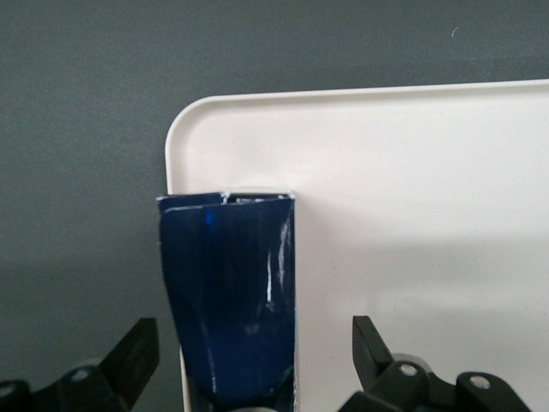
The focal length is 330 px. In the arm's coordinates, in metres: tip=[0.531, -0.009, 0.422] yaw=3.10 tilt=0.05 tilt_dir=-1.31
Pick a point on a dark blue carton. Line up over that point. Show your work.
Dark blue carton: pixel (227, 283)
Going straight down, the gripper lands at: (252, 317)
Gap right in the image ≈ -0.011 m
Gap up in the image ≈ 0.020 m
Image right, in the arm's axes = (cos(yaw), sin(yaw)) = (cos(3.10), sin(3.10)) = (-0.999, 0.042)
Image up, in the arm's axes = (-sin(yaw), cos(yaw)) = (-0.042, -0.999)
Move = gap right × image right + gap up × image up = -0.011 × (-0.999, 0.042) + 0.020 × (-0.042, -0.999) = (0.010, -0.020) m
New position = tip + move = (0.531, -0.009) + (0.010, -0.020) = (0.541, -0.029) m
Distance to move = √(0.010² + (-0.020)²) = 0.022 m
Lined up before moving (within 0.02 m)? 0.022 ≥ 0.02, so no
